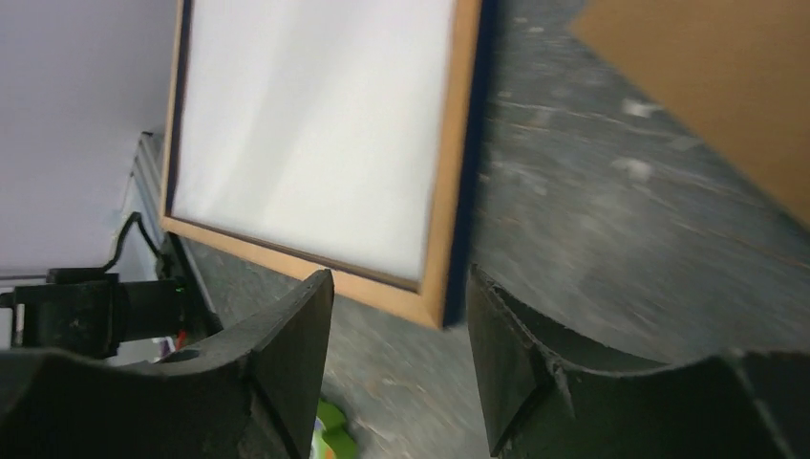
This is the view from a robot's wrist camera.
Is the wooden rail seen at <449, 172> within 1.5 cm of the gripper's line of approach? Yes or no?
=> no
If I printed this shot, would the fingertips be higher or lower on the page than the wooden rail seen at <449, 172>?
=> lower
